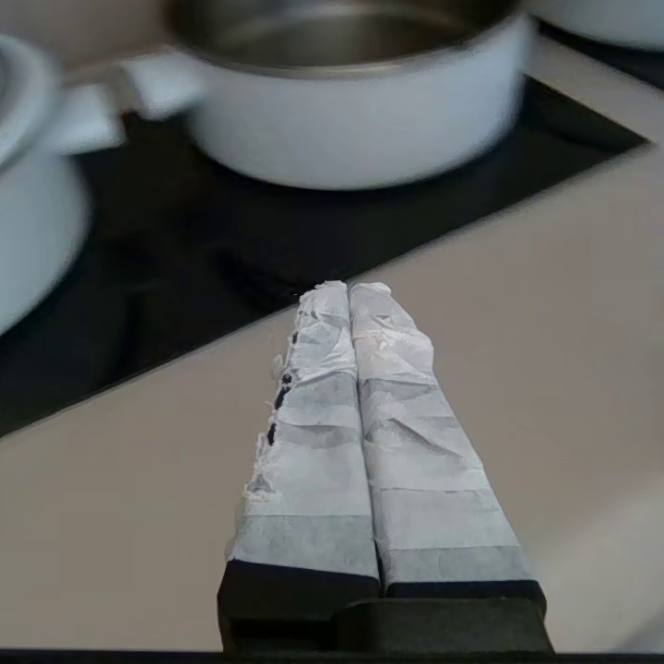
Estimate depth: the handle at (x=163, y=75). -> Approx. 0.479 m.
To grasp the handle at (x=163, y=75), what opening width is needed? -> Approx. 0.053 m.
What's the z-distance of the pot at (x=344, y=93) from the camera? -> Approx. 0.433 m.
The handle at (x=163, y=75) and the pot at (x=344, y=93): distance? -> Approx. 0.153 m.
